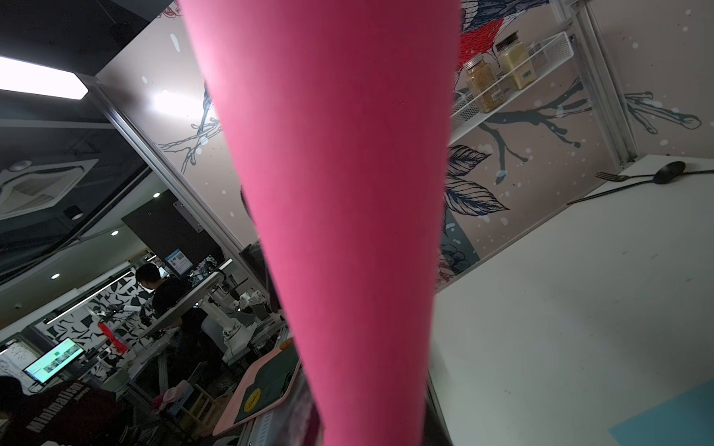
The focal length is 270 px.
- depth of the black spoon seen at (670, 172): 0.562 m
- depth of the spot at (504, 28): 0.659 m
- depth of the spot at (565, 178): 0.767 m
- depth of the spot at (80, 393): 1.818 m
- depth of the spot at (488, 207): 0.787 m
